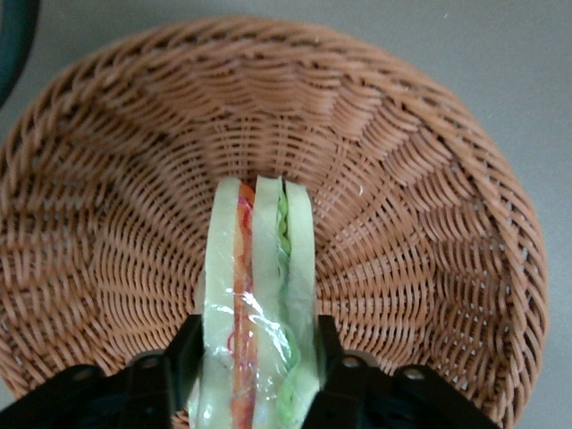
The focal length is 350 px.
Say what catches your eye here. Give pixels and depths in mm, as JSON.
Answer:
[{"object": "sandwich", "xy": [264, 259], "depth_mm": 157}]

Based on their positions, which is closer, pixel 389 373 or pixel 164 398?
pixel 164 398

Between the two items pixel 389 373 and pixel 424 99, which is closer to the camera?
pixel 424 99

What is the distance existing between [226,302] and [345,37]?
0.12m

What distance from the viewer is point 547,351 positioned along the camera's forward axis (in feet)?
0.74

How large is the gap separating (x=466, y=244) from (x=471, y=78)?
0.296 feet

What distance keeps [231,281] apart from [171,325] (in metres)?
0.10

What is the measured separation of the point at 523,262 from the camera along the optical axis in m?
0.15

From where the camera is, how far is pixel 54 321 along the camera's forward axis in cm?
21.5

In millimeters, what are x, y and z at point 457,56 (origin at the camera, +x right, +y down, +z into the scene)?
(90, -87, 184)

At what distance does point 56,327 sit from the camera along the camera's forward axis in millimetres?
217

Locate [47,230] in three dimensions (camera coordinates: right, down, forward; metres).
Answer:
(-0.138, 0.006, 0.198)

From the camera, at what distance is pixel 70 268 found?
0.22 m

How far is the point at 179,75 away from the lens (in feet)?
0.52

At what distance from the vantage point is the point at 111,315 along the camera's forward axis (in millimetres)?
231

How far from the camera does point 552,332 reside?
0.729 feet

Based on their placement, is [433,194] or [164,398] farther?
[433,194]

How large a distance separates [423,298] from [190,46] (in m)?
0.18
